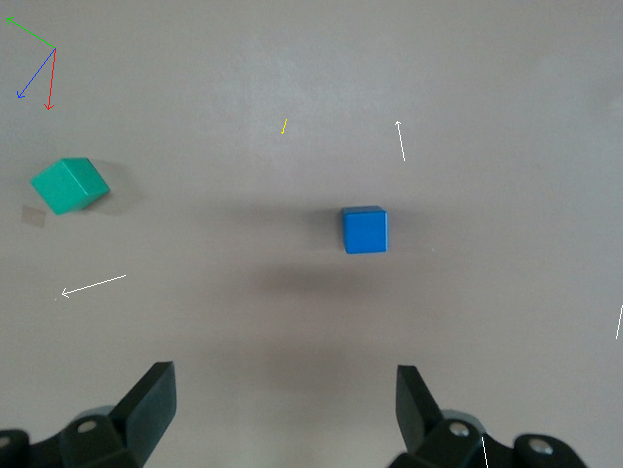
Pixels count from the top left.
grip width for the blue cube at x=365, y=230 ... 0.054 m
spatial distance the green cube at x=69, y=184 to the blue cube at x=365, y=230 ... 0.346 m
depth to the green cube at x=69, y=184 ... 0.429 m
